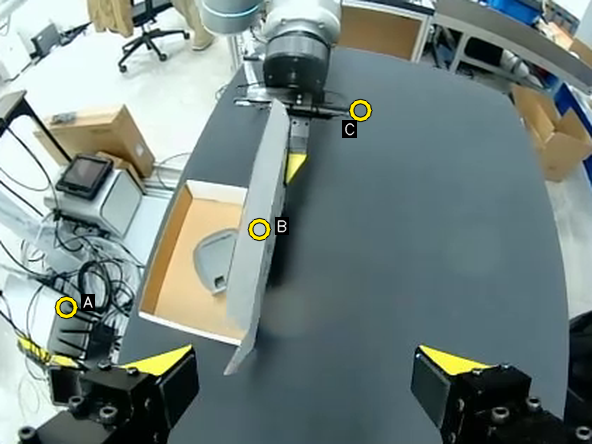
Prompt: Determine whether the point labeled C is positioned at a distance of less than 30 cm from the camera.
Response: no

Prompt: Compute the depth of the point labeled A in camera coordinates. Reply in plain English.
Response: The point labeled A sits about 82.0 cm away.

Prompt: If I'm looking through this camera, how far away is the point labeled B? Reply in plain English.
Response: The point labeled B sits about 21.8 cm away.

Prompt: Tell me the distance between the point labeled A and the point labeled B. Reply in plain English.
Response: Looks like 106.1 cm.

